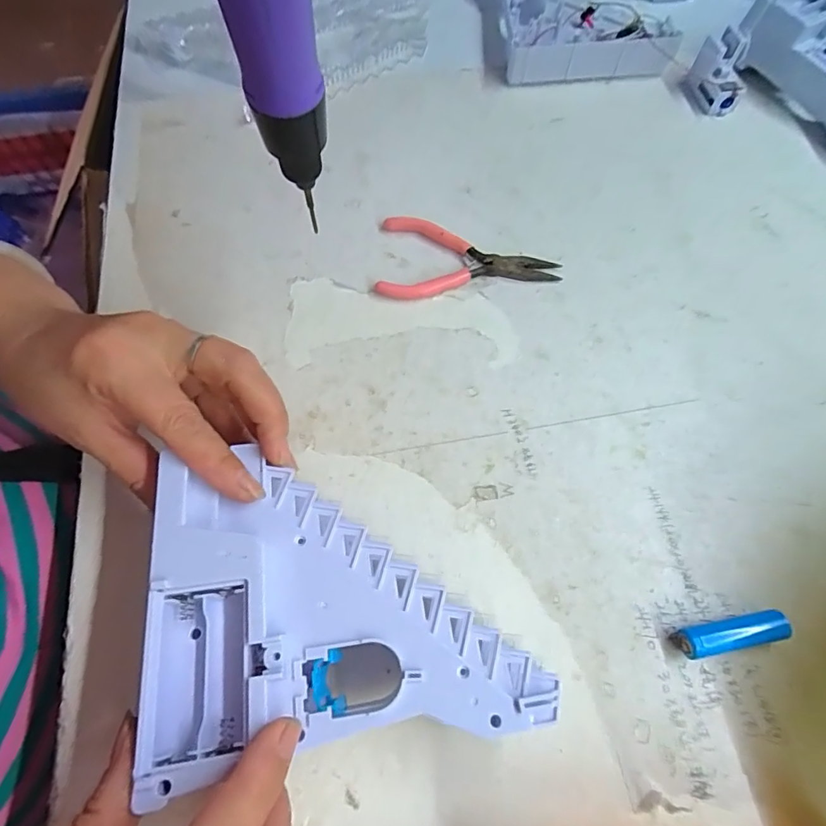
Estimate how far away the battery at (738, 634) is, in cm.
23.5
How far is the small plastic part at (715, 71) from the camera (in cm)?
38.2
